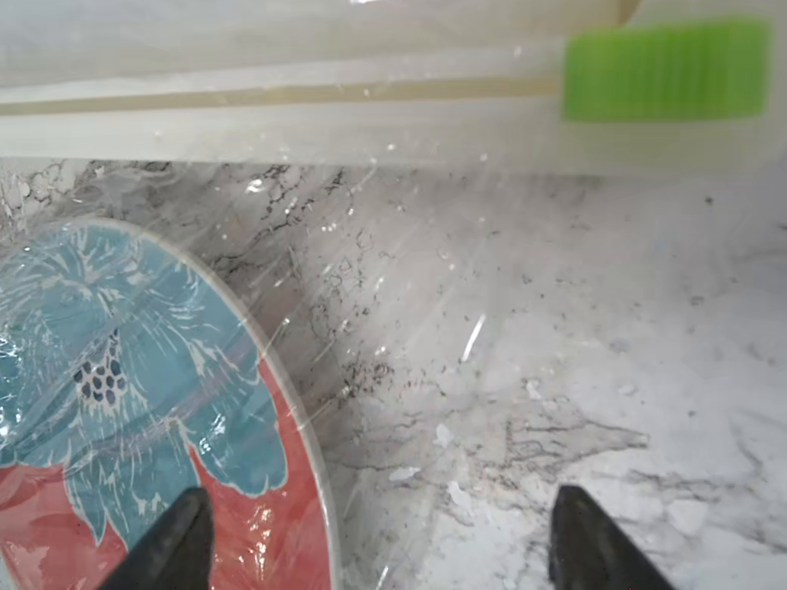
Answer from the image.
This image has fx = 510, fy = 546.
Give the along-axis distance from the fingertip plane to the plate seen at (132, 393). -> 0.107m
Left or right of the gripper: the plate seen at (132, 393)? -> left
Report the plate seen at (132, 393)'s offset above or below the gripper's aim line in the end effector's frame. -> down by 0.071m
